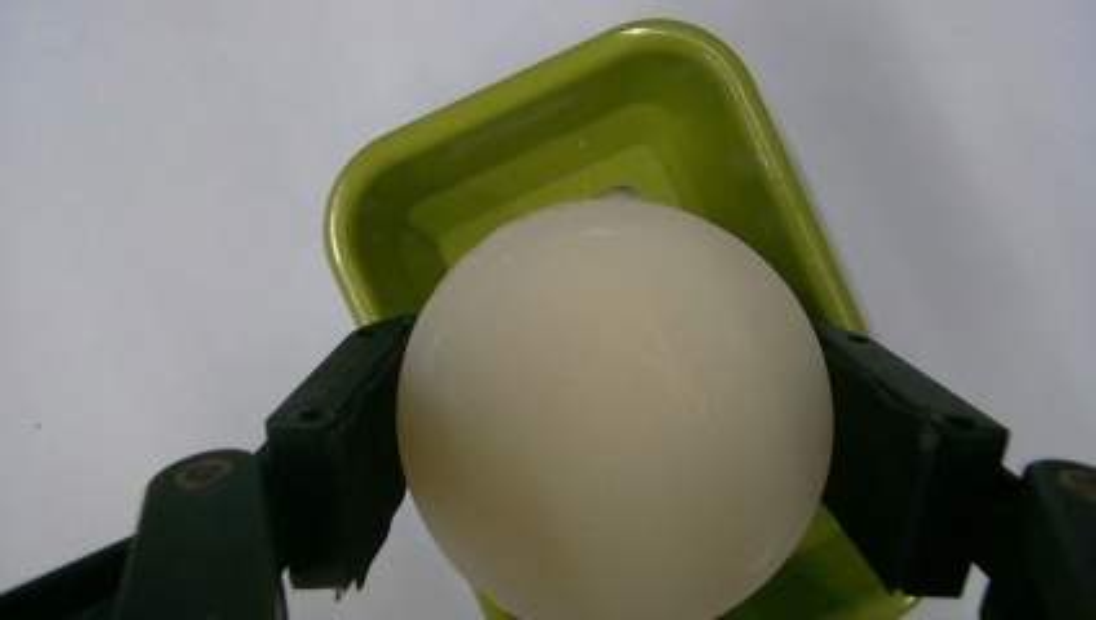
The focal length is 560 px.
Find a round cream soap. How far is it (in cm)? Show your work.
Pixel: (619, 417)
Endpoints: (399, 409), (831, 409)
Size in the image = 831 - 399 = 432 px
Real size ≈ 5.9 cm
Depth = focal length × real size / size in the image = 560 × 5.9 / 432 = 7.6 cm
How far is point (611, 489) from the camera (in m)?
0.071
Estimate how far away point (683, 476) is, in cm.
7.0
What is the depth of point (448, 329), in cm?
7.5
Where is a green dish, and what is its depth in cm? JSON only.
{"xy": [634, 117], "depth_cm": 13.1}
